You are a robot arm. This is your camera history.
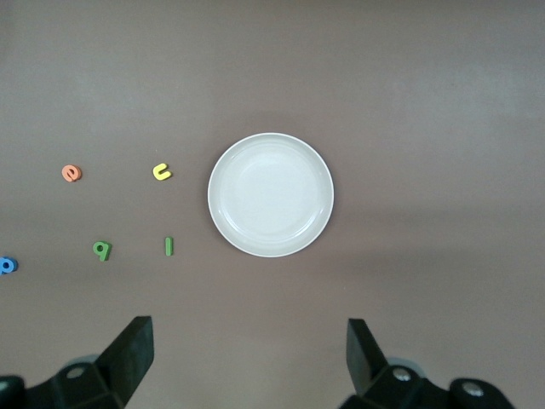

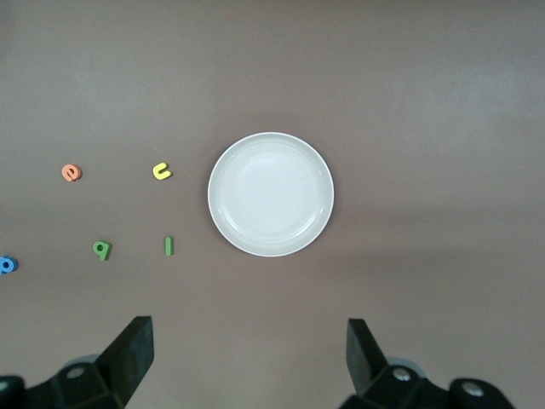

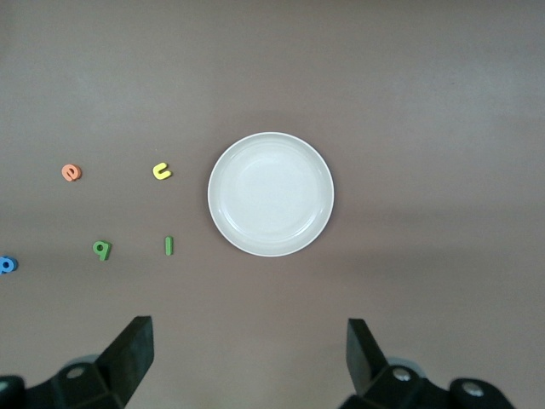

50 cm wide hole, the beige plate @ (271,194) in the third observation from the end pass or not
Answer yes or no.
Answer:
yes
